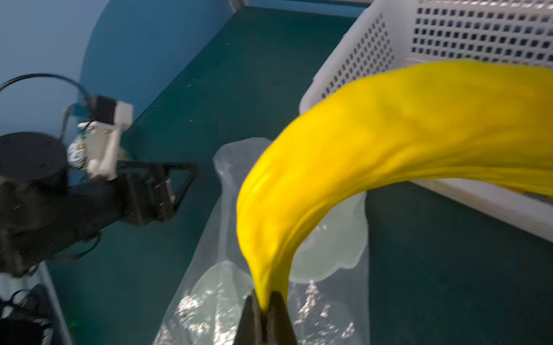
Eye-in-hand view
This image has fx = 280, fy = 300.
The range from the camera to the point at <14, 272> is 23.4 cm.
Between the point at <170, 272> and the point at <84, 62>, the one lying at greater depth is the point at <84, 62>.
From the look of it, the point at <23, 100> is 50.3 cm from the camera.
